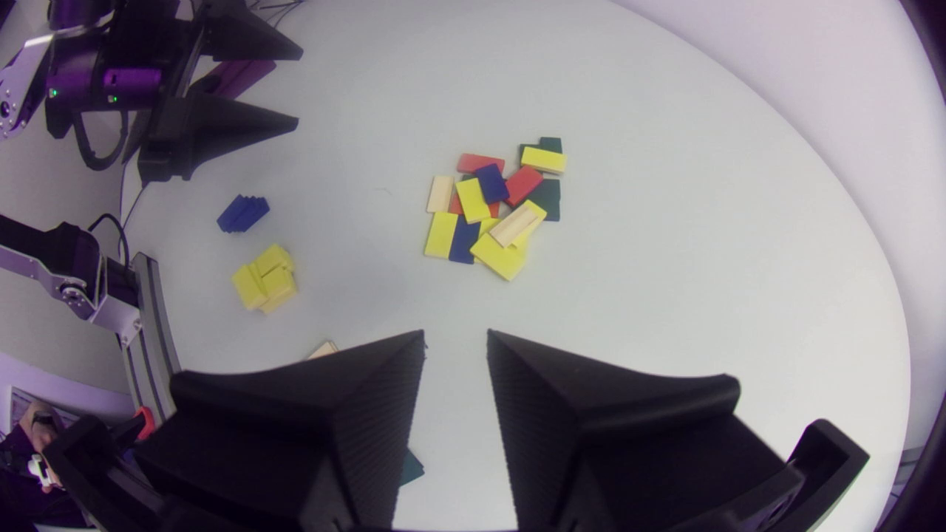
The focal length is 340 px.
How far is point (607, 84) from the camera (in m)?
0.358
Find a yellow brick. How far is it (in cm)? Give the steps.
Position in the image: (547, 161)
Opposite edges: (522, 155), (565, 165)
Apparent size = √((565 - 522)² + (165 - 155)²) = 44 px
Physical size ≈ 4.1 cm
Distance from the camera = focal length · physical size / apparent size = 340 · 4.1 / 44 = 31.7 cm
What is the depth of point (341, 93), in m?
0.403
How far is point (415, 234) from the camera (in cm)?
29.9
